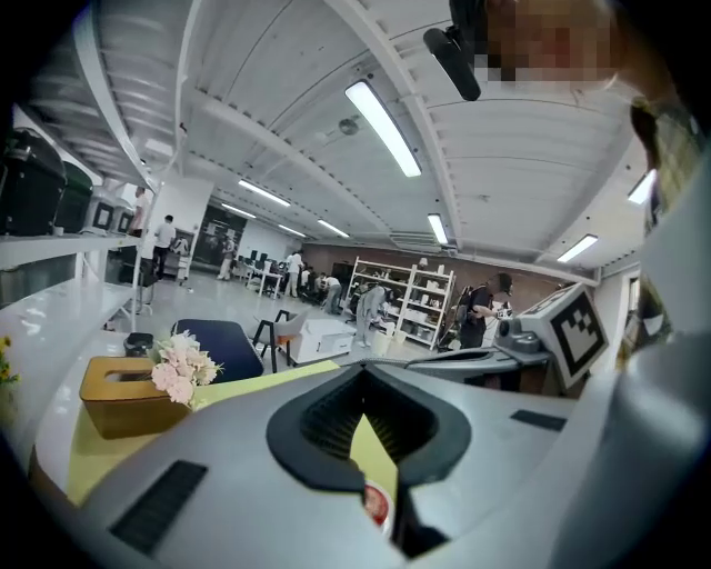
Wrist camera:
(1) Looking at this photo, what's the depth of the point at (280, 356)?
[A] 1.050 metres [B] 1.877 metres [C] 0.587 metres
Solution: [B]
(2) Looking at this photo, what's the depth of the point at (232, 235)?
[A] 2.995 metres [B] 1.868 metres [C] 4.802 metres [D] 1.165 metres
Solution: [C]
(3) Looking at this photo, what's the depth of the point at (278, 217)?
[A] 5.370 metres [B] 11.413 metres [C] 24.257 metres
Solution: [A]
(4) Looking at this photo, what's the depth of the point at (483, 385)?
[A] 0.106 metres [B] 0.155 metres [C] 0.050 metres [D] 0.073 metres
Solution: [A]
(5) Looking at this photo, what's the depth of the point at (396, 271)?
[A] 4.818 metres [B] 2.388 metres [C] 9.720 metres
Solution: [A]
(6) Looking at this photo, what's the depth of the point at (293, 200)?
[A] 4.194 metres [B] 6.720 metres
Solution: [A]
